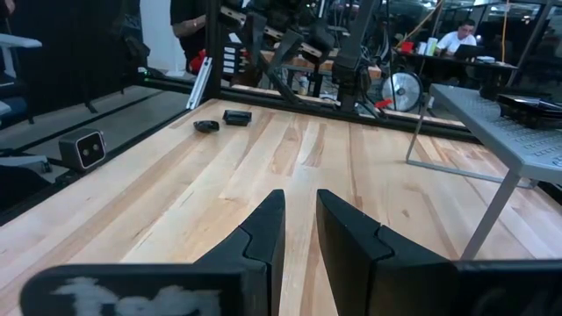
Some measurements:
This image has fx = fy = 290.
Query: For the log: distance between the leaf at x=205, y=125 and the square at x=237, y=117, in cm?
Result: My estimate is 8.5 cm.
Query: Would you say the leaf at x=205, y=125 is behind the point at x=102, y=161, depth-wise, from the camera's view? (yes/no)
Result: yes
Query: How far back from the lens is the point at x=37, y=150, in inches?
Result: 84.2 in from the camera.
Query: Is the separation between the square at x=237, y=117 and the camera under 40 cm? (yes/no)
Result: no
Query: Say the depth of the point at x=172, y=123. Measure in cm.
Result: About 59.4 cm.
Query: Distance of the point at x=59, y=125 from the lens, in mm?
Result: The point at x=59, y=125 sits about 2579 mm away.
